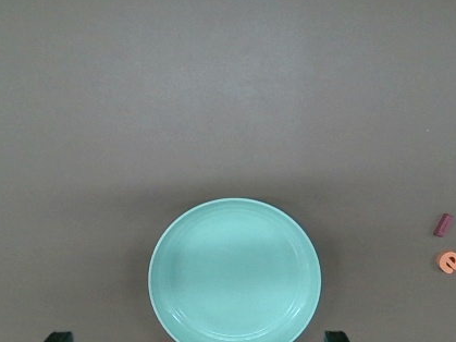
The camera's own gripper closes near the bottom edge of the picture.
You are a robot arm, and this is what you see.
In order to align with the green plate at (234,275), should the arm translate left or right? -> right
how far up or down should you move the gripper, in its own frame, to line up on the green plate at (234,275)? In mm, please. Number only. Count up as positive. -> -78
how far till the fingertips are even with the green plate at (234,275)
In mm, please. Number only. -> 330
